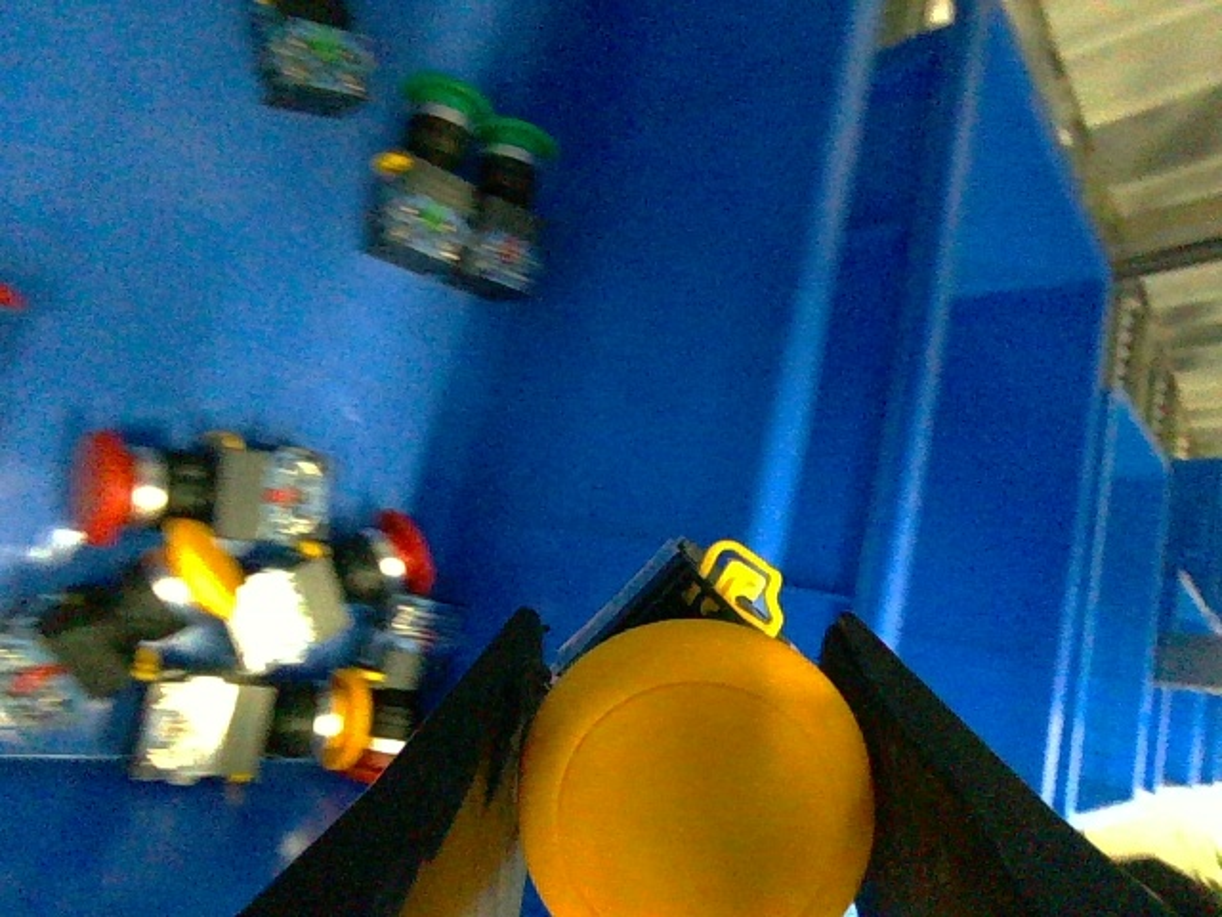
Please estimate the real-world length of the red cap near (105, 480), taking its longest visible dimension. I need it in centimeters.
3.7 cm

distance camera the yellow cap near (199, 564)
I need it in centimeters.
24.8 cm

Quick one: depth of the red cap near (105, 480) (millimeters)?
237 mm

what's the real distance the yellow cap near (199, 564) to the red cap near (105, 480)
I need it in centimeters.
3.8 cm

